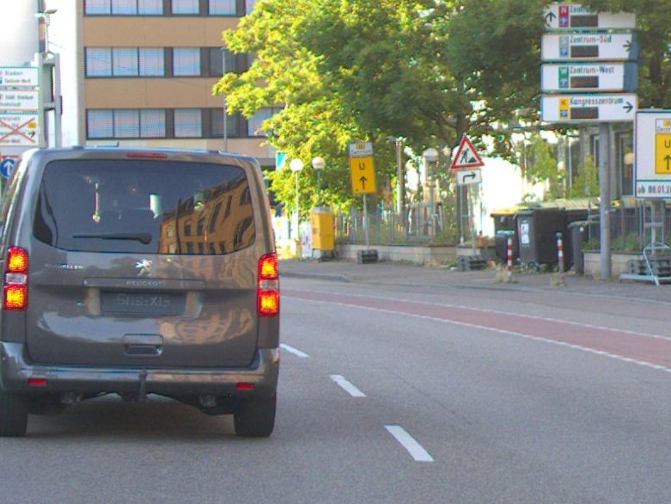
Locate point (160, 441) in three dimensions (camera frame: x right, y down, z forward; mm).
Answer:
(-1078, 1158, 18136)

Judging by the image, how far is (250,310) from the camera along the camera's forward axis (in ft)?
60.2

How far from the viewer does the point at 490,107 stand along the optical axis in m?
70.7

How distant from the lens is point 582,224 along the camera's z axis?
53191 mm

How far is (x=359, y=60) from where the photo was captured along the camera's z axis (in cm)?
7023

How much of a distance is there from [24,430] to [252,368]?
160cm

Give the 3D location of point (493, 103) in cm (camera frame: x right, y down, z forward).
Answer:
(346, -322, 6445)

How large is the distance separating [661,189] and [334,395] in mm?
36618

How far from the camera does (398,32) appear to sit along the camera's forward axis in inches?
2682

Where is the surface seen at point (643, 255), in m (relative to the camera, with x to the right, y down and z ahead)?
(5.85, 0.06, 55.96)

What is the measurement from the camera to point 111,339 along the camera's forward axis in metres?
18.2

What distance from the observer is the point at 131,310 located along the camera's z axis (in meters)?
18.1

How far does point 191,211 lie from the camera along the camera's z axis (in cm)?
1828

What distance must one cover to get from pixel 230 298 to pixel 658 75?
35.2 m

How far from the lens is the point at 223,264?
18.2m

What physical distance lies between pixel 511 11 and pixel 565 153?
11.3 meters
